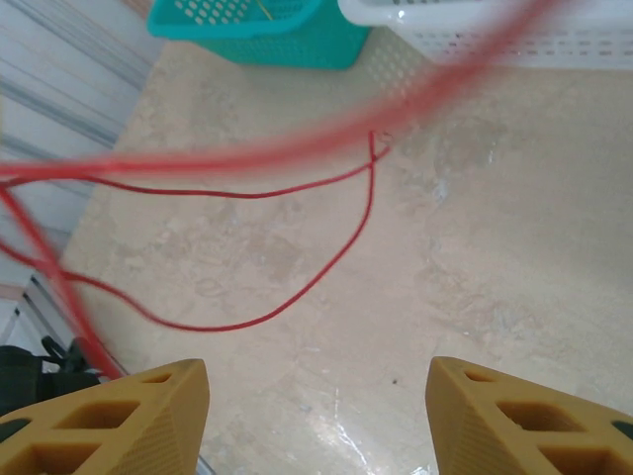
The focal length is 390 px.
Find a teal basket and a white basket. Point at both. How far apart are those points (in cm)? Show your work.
Teal basket: pixel (309, 34), depth ~ 32.3 cm
White basket: pixel (587, 35), depth ~ 22.3 cm
Gap in the image plane ~ 17.0 cm
Depth gap = 32.3 - 22.3 = 10.0 cm
Distance = sqrt(gap in the image plane**2 + depth gap**2) = sqrt(17.0**2 + 10.0**2) = 19.7 cm
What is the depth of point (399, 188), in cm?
33.0
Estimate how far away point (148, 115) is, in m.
0.59
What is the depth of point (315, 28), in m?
0.32
